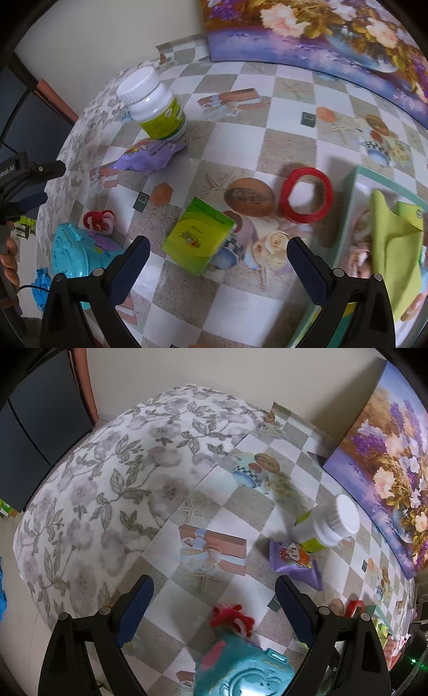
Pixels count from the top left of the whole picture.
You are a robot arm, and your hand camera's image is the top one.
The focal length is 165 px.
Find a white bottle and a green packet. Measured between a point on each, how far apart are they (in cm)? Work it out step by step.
White bottle: pixel (154, 113), depth ≈ 15.8 cm
Green packet: pixel (199, 235), depth ≈ 14.1 cm
Difference across the image ≈ 13.6 cm
Depth difference = 15.8 - 14.1 = 1.7 cm
Straight-line distance = √(difference across the image² + depth difference²) = √(13.6² + 1.7²) = 13.7 cm
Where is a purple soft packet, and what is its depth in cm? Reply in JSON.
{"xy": [150, 158], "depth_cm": 16.9}
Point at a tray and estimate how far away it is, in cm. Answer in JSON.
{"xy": [348, 211], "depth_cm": 10.8}
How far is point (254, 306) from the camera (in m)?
0.127
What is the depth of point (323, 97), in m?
0.184
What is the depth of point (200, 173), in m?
0.189
